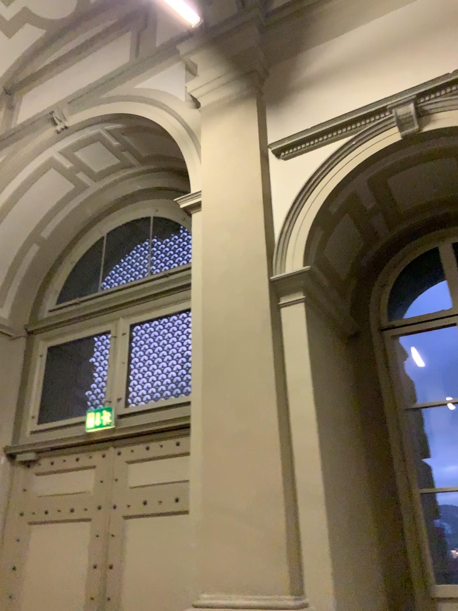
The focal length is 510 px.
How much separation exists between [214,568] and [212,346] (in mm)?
1343

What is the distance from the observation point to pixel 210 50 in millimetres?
4684

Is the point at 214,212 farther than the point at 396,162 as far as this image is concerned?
Yes

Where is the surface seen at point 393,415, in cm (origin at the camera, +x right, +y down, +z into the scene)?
(128, 90, 395)

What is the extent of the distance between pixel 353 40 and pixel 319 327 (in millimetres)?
2388

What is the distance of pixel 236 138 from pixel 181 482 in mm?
3099

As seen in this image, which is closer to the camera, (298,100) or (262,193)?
(262,193)

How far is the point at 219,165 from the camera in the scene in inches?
163

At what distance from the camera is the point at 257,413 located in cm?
312

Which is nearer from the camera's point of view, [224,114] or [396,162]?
[396,162]

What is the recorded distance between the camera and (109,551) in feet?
16.2

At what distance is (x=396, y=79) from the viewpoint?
148 inches

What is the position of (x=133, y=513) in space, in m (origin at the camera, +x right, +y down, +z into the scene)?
(-0.89, 2.02, 4.82)

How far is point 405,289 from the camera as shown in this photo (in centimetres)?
455

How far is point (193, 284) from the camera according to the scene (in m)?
3.80

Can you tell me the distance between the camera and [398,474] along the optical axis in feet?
12.4

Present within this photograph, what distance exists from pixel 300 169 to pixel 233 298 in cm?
116

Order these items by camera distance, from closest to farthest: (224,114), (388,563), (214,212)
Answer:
(388,563) → (214,212) → (224,114)

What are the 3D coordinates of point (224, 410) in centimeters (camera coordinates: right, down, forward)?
(-2, 71, 324)

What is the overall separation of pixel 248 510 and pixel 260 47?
12.5 ft

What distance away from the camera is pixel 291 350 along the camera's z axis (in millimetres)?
3232

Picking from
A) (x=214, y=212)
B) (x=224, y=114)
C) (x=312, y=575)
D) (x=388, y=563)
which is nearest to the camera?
(x=312, y=575)

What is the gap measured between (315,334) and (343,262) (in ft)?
3.27
